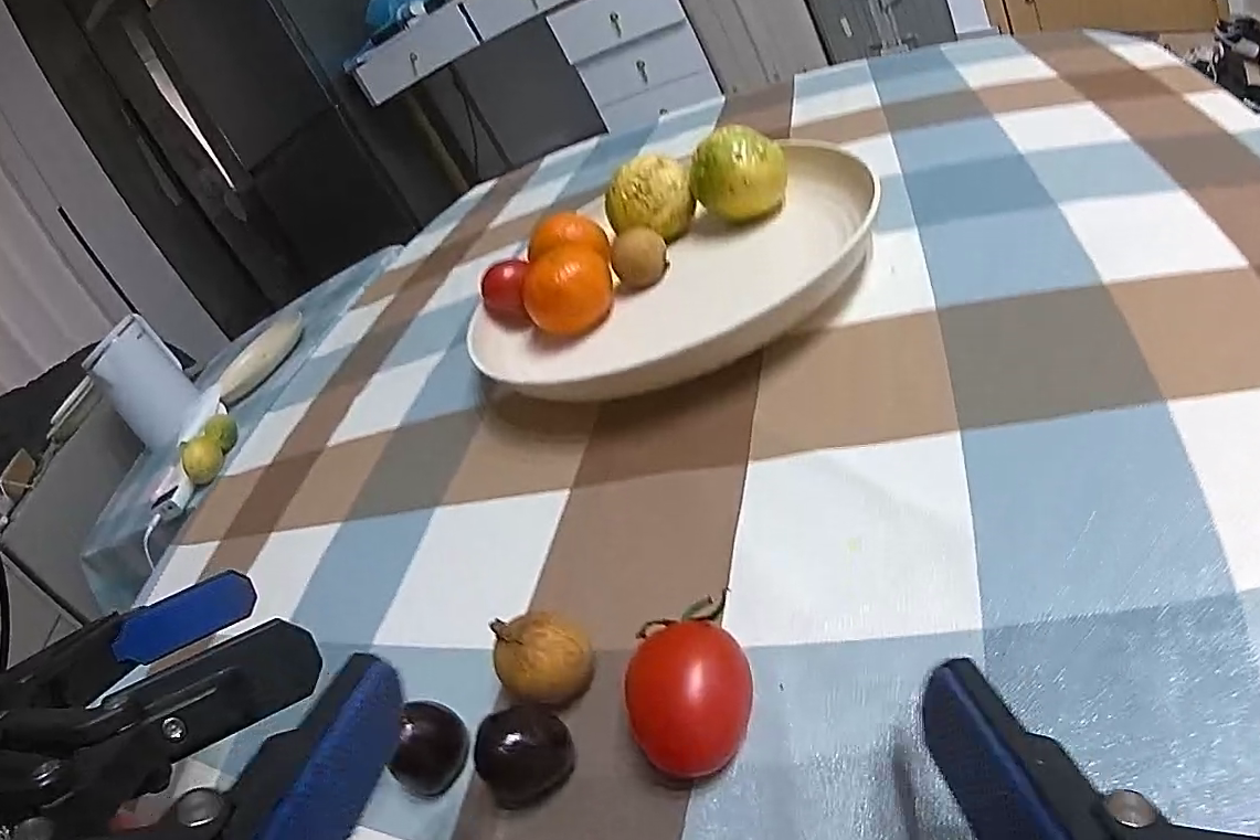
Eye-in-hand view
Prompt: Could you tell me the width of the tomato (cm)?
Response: 3.0

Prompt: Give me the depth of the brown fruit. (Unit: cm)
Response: 16.7

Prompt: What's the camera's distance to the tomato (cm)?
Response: 14.0

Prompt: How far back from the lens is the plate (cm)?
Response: 22.7

